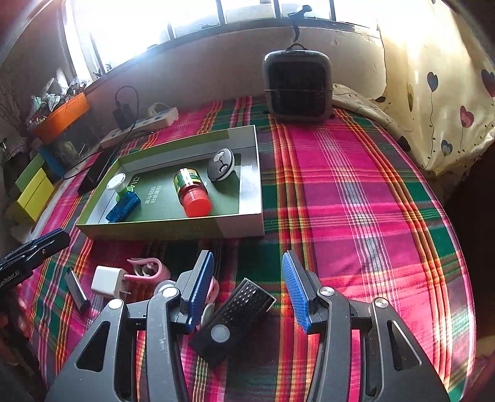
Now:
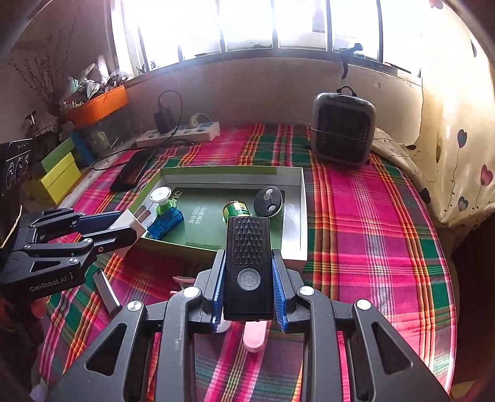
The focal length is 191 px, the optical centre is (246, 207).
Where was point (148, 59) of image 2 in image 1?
[103, 62]
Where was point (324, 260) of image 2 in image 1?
[291, 215]
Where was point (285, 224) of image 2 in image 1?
[242, 185]
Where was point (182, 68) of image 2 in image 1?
[136, 62]
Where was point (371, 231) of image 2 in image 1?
[345, 179]
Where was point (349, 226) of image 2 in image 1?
[318, 176]
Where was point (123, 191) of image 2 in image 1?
[89, 191]
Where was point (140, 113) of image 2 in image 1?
[102, 116]
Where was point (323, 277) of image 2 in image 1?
[292, 235]
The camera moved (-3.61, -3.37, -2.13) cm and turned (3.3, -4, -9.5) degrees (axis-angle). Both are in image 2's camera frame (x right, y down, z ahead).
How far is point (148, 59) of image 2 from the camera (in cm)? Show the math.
In image 1: (103, 62)
Lens distortion: too large to triangulate
Estimated depth ≈ 42.6 cm
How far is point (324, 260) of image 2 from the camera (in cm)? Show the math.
In image 1: (291, 215)
Lens distortion: too large to triangulate
Estimated depth ≈ 19.9 cm
